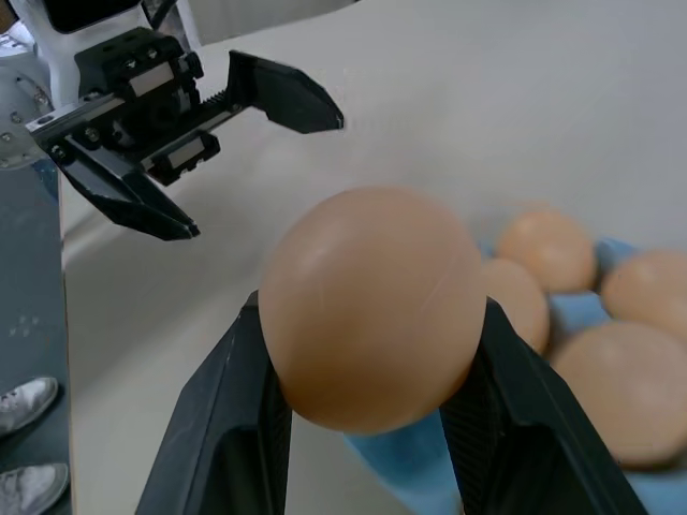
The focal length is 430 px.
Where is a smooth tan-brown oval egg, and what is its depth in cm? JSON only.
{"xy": [373, 297], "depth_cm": 6.1}
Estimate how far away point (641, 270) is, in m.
0.145
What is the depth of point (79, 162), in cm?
15.0
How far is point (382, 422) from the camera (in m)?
0.063
